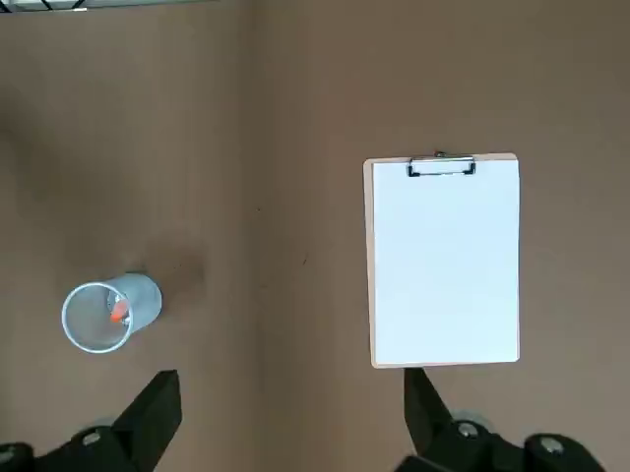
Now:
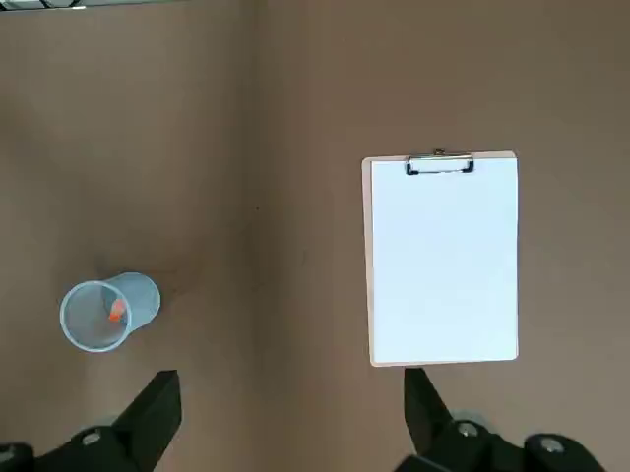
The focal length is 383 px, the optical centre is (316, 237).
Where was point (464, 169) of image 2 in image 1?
[465, 171]
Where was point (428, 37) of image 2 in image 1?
[430, 39]
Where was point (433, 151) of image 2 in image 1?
[434, 153]
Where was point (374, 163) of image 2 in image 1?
[376, 165]
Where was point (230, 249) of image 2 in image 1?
[232, 250]
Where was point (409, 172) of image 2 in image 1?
[410, 174]
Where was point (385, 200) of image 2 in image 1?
[386, 201]
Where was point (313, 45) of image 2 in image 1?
[315, 47]
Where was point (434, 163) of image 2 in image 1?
[436, 165]
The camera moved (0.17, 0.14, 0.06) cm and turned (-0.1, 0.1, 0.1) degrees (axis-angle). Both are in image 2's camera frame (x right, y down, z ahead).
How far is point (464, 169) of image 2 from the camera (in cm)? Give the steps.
Match in image 1: (465, 171)
Lens distortion: small
Corrected for the turn = (465, 171) rotated by (0.1, -0.1, -0.1) degrees = (464, 170)
Parallax in y = 170 - 169 = 1 px, too small to triangulate
Depth by eye: about 55.3 cm
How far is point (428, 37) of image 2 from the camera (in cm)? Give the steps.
Match in image 1: (430, 39)
Lens distortion: small
Corrected for the turn = (430, 39) rotated by (0.1, -0.1, -0.1) degrees = (429, 38)
Parallax in x = 429 - 428 = 1 px, too small to triangulate
Depth by eye: about 54.7 cm
